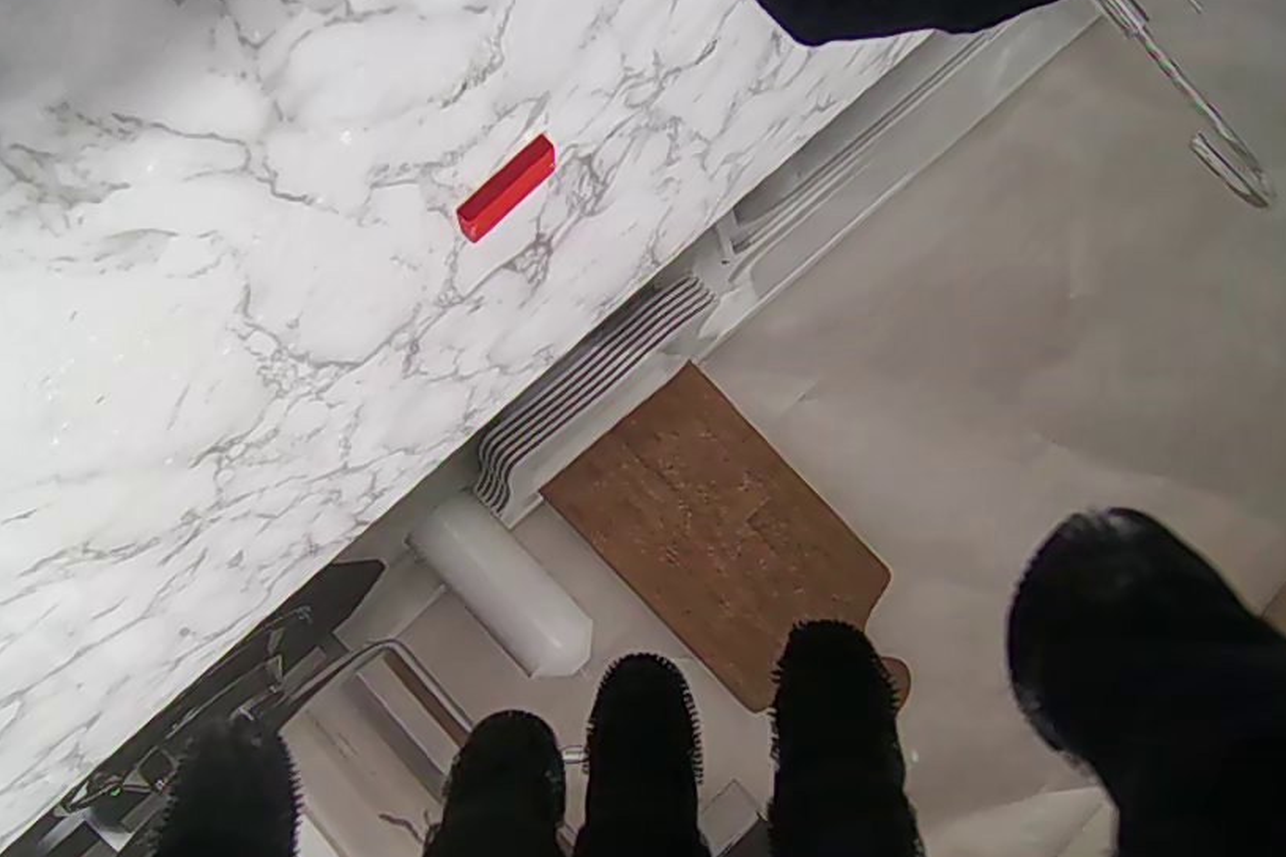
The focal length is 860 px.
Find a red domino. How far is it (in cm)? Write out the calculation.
Location: (487, 205)
Edge pixels: (462, 230), (553, 146)
Apparent span = √((553 − 462)² + (230 − 146)²) = 124 px
Physical span ≈ 4.7 cm
Depth = focal length × physical span ÷ apparent span = 860 × 4.7 ÷ 124 = 32.6 cm
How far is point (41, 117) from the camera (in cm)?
15.4
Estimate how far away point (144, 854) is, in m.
0.627
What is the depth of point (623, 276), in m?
0.593
